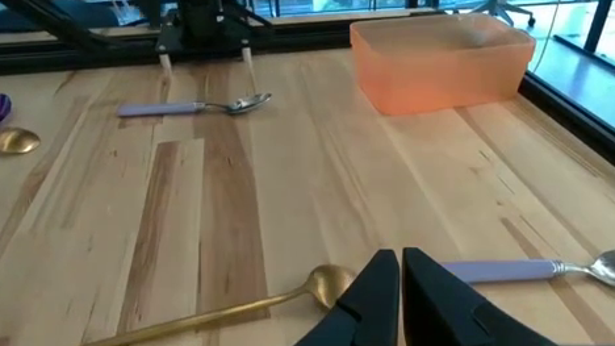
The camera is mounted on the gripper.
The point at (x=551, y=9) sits 338.0 cm from the camera.
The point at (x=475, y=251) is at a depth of 28.9 cm.
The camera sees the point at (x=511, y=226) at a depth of 30.6 cm.
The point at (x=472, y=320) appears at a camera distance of 6.4 cm.
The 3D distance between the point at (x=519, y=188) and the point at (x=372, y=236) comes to 14.0 cm.
